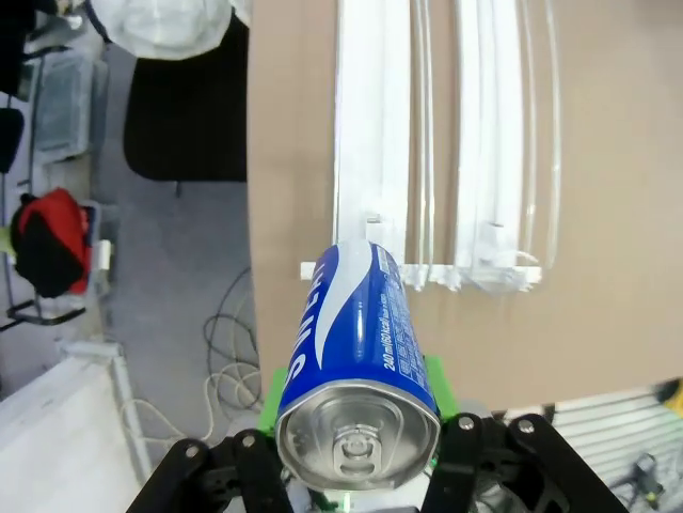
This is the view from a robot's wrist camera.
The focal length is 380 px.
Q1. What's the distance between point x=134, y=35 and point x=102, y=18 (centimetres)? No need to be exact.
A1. 8 cm

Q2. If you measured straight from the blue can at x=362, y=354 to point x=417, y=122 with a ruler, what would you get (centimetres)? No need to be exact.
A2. 30 cm

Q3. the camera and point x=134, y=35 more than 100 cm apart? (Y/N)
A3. N

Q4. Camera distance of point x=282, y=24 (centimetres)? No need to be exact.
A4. 32 cm

